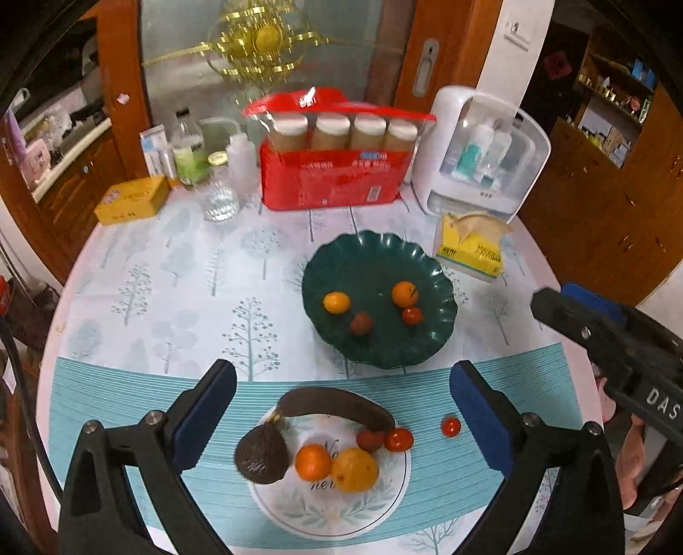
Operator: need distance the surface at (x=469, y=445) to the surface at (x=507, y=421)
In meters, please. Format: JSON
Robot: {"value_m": 0.315}
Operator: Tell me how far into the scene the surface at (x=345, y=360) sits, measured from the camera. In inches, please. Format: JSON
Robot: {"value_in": 13.7}
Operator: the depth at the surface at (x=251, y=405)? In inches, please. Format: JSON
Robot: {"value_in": 11.6}
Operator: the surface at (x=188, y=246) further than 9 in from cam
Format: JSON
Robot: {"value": true}
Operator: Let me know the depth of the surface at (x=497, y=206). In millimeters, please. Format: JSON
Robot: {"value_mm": 479}
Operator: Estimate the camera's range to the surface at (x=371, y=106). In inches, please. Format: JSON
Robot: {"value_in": 14.1}
